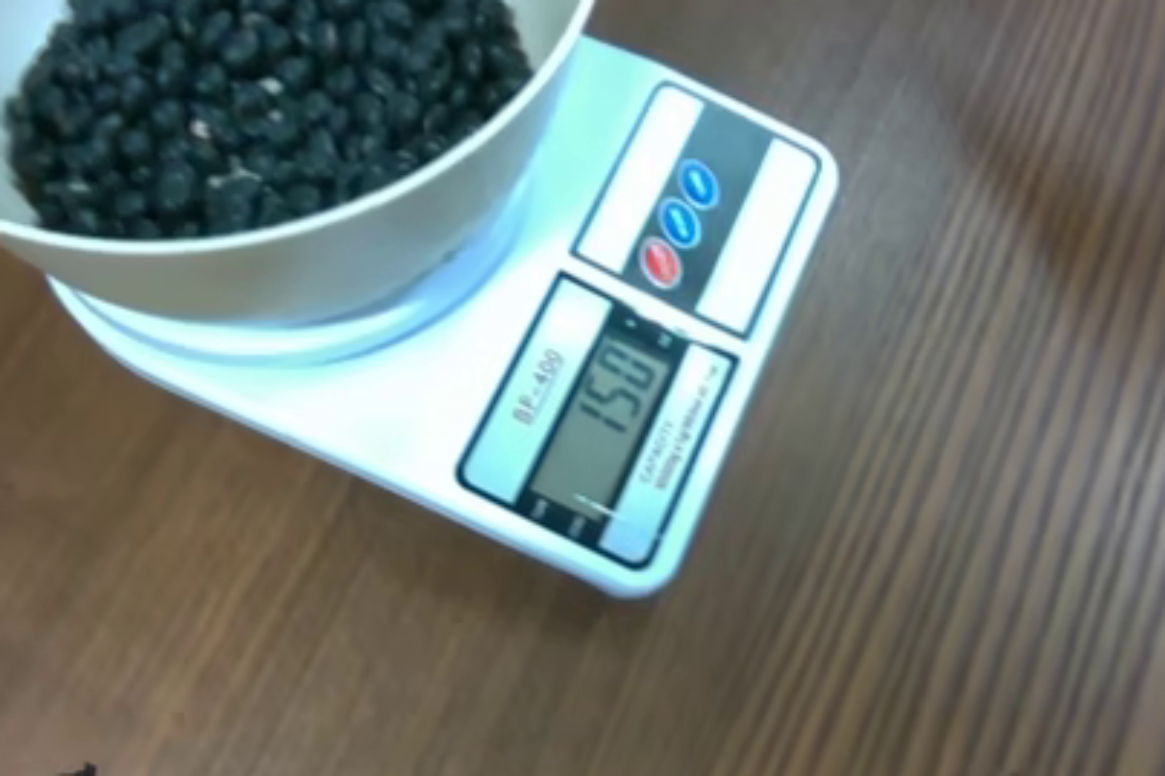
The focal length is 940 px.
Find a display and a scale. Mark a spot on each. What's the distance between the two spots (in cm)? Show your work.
Display: pixel (578, 480), depth ≈ 24.6 cm
Scale: pixel (534, 393), depth ≈ 25.0 cm
Difference in the image plane ≈ 2.6 cm
Depth difference = 25.0 − 24.6 = 0.4 cm
Straight-line distance = √(difference in the image plane² + depth difference²) = √(2.6² + 0.4²) = 2.6 cm
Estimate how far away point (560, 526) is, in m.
0.24
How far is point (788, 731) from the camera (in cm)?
24.9
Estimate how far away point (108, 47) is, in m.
0.24
